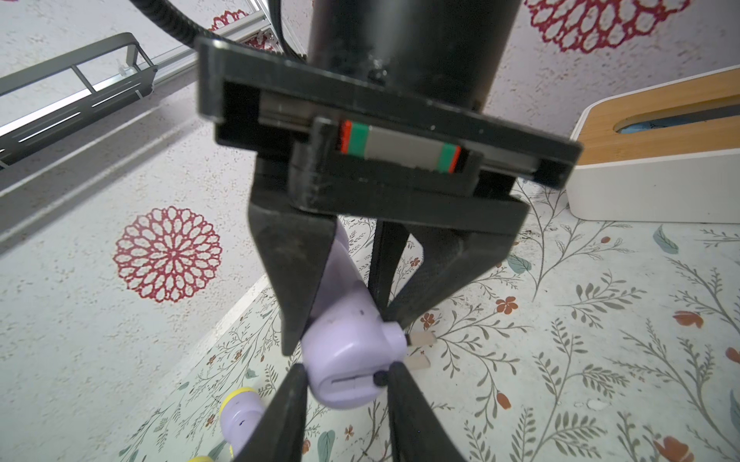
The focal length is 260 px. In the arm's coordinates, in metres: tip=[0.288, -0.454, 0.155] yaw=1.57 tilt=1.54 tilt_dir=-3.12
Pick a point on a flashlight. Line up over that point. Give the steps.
Flashlight: pixel (347, 351)
Where the gripper would land: (352, 374)
Offset right in the picture: about 0.006 m
Offset up in the picture: about -0.001 m
Picture right, in the arm's axes = (cos(yaw), sin(yaw)) = (cos(1.57), sin(1.57)) = (0.001, 1.000)
Picture up, in the arm's axes = (-sin(yaw), cos(yaw)) = (-1.000, 0.001)
Move = offset right * picture right + offset up * picture up = 0.006 * (0.001, 1.000) + (-0.001) * (-1.000, 0.001) = (0.001, 0.006) m
Target = tip + move = (0.288, -0.454) + (0.001, 0.006) = (0.289, -0.448) m
Distance to move = sqrt(0.001^2 + 0.006^2) = 0.006 m
Lined up to begin with (within 0.02 m)? 0.006 < 0.02, so yes
